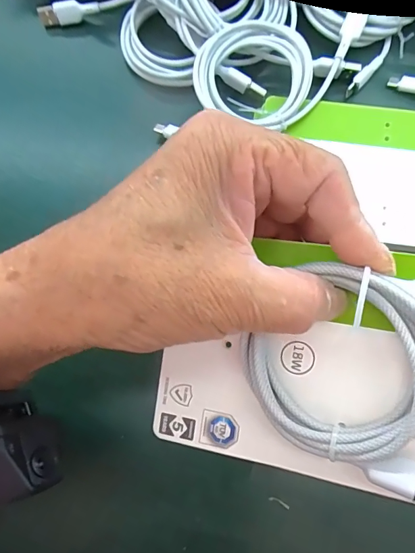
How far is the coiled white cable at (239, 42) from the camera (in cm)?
27.5
